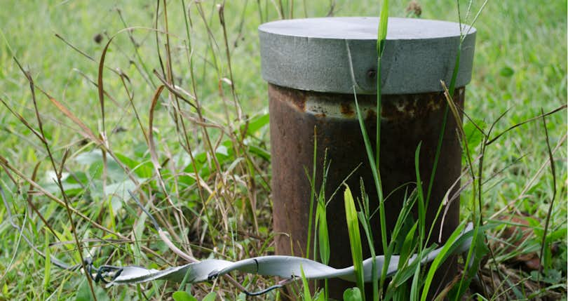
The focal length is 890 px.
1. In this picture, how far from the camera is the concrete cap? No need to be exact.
74cm
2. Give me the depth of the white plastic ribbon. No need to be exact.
77cm
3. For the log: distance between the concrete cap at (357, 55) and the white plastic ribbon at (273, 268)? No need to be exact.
20cm
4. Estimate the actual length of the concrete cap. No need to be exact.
18cm
